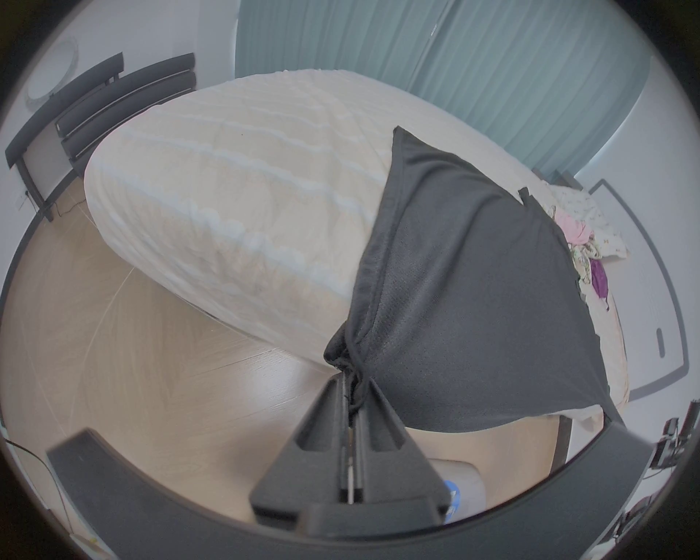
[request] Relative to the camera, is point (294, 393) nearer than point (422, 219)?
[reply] No.
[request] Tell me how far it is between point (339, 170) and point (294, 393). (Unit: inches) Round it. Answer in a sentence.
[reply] I'd say 20 inches.
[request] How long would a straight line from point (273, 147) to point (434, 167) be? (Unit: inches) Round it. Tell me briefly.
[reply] Roughly 8 inches.
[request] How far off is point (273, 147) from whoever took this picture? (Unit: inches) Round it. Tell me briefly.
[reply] Looks like 7 inches.
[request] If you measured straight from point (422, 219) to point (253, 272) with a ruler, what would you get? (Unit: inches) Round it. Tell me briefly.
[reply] About 7 inches.
